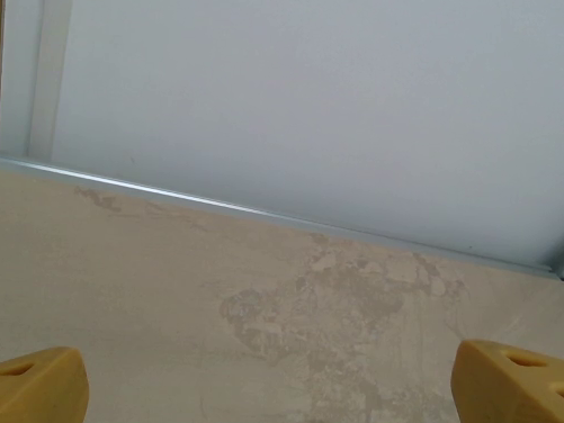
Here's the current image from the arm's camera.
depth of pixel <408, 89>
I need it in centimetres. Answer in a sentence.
Pixel <408, 89> sits 59.3 centimeters from the camera.

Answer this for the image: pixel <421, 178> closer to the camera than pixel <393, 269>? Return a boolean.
false

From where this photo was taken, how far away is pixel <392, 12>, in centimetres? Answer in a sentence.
Measured from the camera, pixel <392, 12> is 52.0 centimeters away.

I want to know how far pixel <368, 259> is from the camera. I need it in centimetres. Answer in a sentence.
The photo places pixel <368, 259> at a depth of 60.1 centimeters.

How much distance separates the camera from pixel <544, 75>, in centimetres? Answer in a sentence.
The estimated depth of pixel <544, 75> from the camera is 61.6 centimeters.

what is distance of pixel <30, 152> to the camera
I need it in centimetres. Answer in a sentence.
Measured from the camera, pixel <30, 152> is 55.4 centimeters away.

